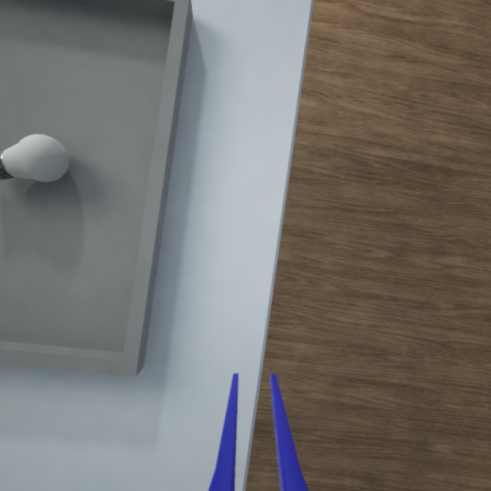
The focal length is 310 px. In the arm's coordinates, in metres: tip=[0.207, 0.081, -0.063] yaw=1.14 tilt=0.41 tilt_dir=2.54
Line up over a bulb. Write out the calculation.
Bulb: at (34, 160)
Going straight down, the gripper lands at: (250, 363)
Error right in the picture ≈ -0.109 m
Error up in the picture ≈ 0.102 m
Picture right, in the arm's axes = (cos(yaw), sin(yaw)) = (cos(1.14), sin(1.14)) = (0.418, 0.909)
Picture up, in the arm's axes = (-sin(yaw), cos(yaw)) = (-0.909, 0.418)
Move = error right × picture right + error up × picture up = -0.109 × (0.418, 0.909) + 0.102 × (-0.909, 0.418) = (-0.138, -0.056) m
New position = tip + move = (0.207, 0.081) + (-0.138, -0.056) = (0.069, 0.025) m
Distance to move = √((-0.138)² + (-0.056)²) = 0.149 m
Lined up before moving (within 0.02 m)? 0.149 ≥ 0.02, so no
